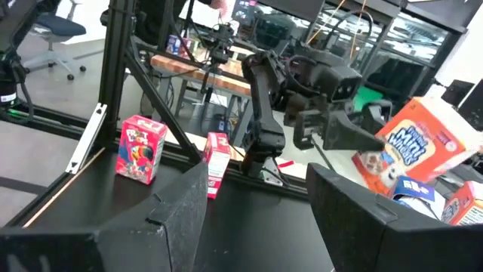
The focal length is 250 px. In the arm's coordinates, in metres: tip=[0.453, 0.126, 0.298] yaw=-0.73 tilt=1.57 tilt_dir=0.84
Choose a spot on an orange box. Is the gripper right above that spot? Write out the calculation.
Orange box: pixel (430, 137)
Going straight down, the gripper lands: below the picture
Offset right in the picture ~ 0.208 m
Offset up in the picture ~ 0.161 m
Picture right, in the arm's axes = (cos(yaw), sin(yaw)) = (cos(-0.73), sin(-0.73)) = (0.745, -0.667)
Picture up, in the arm's axes = (-sin(yaw), cos(yaw)) = (0.667, 0.745)
Move = offset right * picture right + offset up * picture up = 0.208 * (0.745, -0.667) + 0.161 * (0.667, 0.745) = (0.262, -0.019) m
New position = tip + move = (0.453, 0.126) + (0.262, -0.019) = (0.715, 0.107) m
Distance to move = sqrt(0.262**2 + (-0.019)**2) = 0.263 m
Lined up (within 0.02 m)? 0.263 >= 0.02, so no
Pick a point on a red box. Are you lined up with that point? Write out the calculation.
Red box: pixel (216, 147)
Going straight down, the gripper lands: below the picture
Offset right in the picture ~ -0.013 m
Offset up in the picture ~ 0.349 m
Picture right, in the arm's axes = (cos(yaw), sin(yaw)) = (cos(-0.73), sin(-0.73)) = (0.745, -0.667)
Picture up, in the arm's axes = (-sin(yaw), cos(yaw)) = (0.667, 0.745)
Move = offset right * picture right + offset up * picture up = -0.013 * (0.745, -0.667) + 0.349 * (0.667, 0.745) = (0.223, 0.269) m
New position = tip + move = (0.453, 0.126) + (0.223, 0.269) = (0.676, 0.395) m
Distance to move = sqrt(0.223**2 + 0.269**2) = 0.349 m
Lined up (within 0.02 m)? 0.349 >= 0.02, so no
